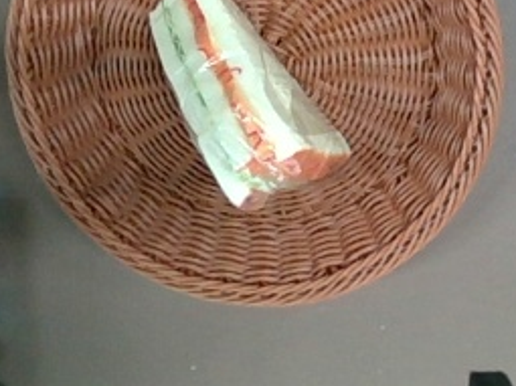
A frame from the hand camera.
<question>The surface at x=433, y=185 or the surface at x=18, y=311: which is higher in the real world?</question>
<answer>the surface at x=433, y=185</answer>
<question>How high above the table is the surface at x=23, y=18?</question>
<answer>5.3 cm</answer>
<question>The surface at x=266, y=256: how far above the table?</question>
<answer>3.4 cm</answer>
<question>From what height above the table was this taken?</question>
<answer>50.1 cm</answer>
